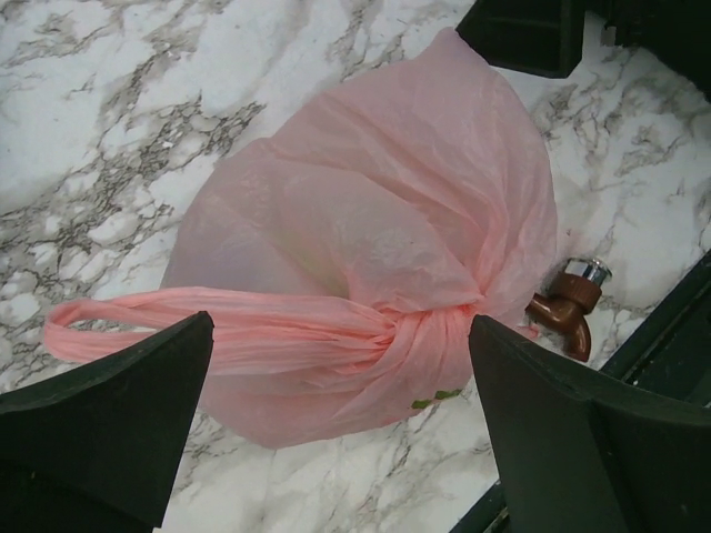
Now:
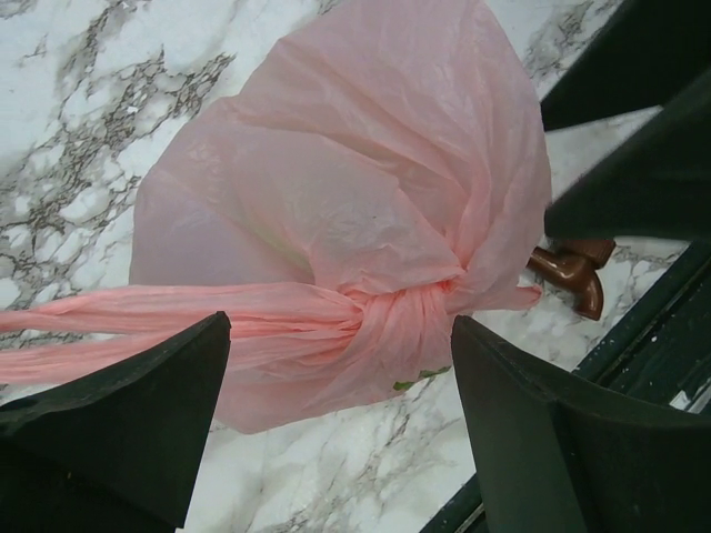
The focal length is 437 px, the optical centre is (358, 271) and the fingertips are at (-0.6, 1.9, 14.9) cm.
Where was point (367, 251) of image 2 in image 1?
[403, 272]
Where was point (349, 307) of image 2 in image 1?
[382, 323]
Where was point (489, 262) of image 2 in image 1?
[506, 288]
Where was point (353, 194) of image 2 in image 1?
[393, 223]
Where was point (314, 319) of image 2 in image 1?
[352, 331]
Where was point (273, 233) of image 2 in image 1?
[317, 259]
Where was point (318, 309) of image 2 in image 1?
[356, 322]
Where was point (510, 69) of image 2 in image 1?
[523, 128]
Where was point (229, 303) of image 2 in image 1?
[281, 310]
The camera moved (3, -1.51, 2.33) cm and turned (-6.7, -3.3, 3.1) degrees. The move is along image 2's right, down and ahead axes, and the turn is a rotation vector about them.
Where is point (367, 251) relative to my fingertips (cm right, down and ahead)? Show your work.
In image 1: (403, 272)
Lens distortion: small
With the camera's turn undone = (403, 272) rotated by (6.7, 3.3, -3.1) degrees = (428, 217)
Parallax in x = 428 - 367 = 61 px
Pixels from centre = 428 - 358 = 70 px
Depth = (focal length * move right - pixels from centre * move ahead) / parallax = (437 * 3 - 70 * 2.33) / 61 = (1311 - 163.1) / 61 = 1147.9 / 61 = 18.8 cm
Right of the camera = (x - centre x) * depth / focal length = (367 - 358) * 18.8 / 437 = 0.4 cm
Down from the camera = (y - centre y) * depth / focal length = (251 - 271) * 18.8 / 437 = -0.9 cm
From the fingertips = (right, down, depth) - fingertips = (0.4, -0.9, 18.8) - (-0.6, 1.9, 14.9) = (1.0, -2.8, 3.9) cm
Between the fingers? no
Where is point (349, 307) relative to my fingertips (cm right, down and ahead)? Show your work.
In image 1: (382, 323)
Lens distortion: small
With the camera's turn undone = (382, 323) rotated by (6.7, 3.3, -3.1) degrees = (409, 270)
Parallax in x = 409 - 349 = 60 px
Pixels from centre = 409 - 358 = 51 px
Depth = (focal length * move right - pixels from centre * move ahead) / parallax = (437 * 3 - 51 * 2.33) / 60 = (1311 - 118.83) / 60 = 1192.17 / 60 = 19.9 cm
Right of the camera = (x - centre x) * depth / focal length = (349 - 358) * 19.9 / 437 = -0.4 cm
Down from the camera = (y - centre y) * depth / focal length = (307 - 271) * 19.9 / 437 = 1.6 cm
From the fingertips = (right, down, depth) - fingertips = (-0.4, 1.6, 19.9) - (-0.6, 1.9, 14.9) = (0.2, -0.3, 5.0) cm
Between the fingers? no
